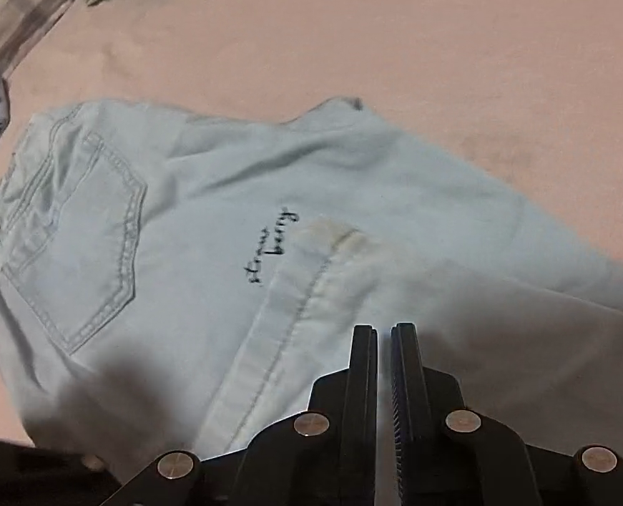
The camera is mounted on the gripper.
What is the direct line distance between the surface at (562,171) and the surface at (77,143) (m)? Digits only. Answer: 0.265
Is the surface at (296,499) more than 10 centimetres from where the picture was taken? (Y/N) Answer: N
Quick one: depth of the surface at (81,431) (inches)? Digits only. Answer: 6.8
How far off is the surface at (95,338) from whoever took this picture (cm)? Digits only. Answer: 18.9
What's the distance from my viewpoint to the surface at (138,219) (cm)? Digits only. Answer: 20.2
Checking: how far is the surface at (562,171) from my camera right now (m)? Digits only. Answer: 0.156
